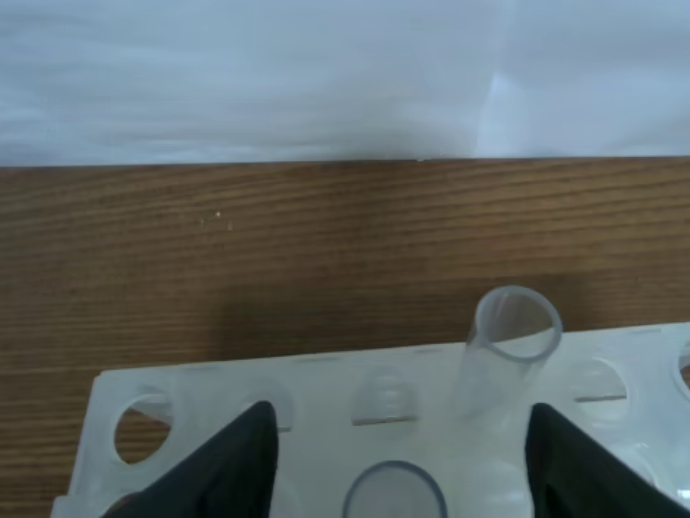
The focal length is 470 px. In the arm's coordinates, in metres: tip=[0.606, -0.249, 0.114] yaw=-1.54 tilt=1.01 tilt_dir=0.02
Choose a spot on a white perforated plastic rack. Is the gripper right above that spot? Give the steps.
White perforated plastic rack: pixel (656, 425)
Going straight down, the gripper lands at: (399, 451)
Gap right in the image ≈ 0.066 m
Gap up in the image ≈ 0.008 m
Image right, in the arm's axes = (cos(yaw), sin(yaw)) = (cos(-1.54), sin(-1.54)) = (0.031, -1.000)
Image up, in the arm's axes = (-sin(yaw), cos(yaw)) = (1.000, 0.031)
Move = gap right * image right + gap up * image up = 0.066 * (0.031, -1.000) + 0.008 * (1.000, 0.031) = (0.010, -0.066) m
New position = tip + move = (0.606, -0.249) + (0.010, -0.066) = (0.616, -0.315) m
Length of the move = sqrt(0.010^2 + (-0.066)^2) = 0.067 m
Lined up (within 0.02 m)? 0.067 >= 0.02, so no
